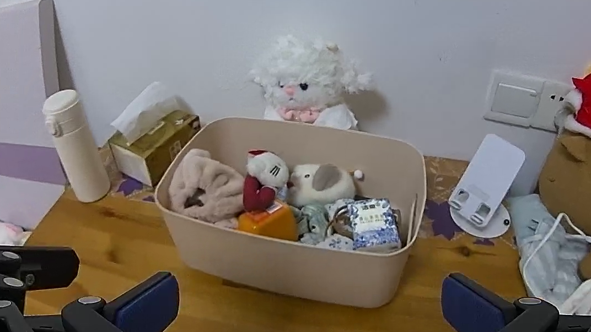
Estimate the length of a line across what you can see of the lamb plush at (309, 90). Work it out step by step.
Actual size ≈ 11.2 cm
Edges: (305, 122), (316, 41)
Size in the image = sqrt((316 - 305)^2 + (122 - 41)^2) = 82 px
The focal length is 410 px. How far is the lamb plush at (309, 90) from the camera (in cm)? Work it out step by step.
Distance = focal length * actual size / size in the image = 410 * 11.2 / 82 = 56.0 cm
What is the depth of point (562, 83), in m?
0.548
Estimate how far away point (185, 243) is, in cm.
44.8
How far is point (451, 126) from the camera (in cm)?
63.7
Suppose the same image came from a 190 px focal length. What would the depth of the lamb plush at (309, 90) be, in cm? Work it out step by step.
Distance = focal length * actual size / size in the image = 190 * 11.2 / 82 = 26.0 cm
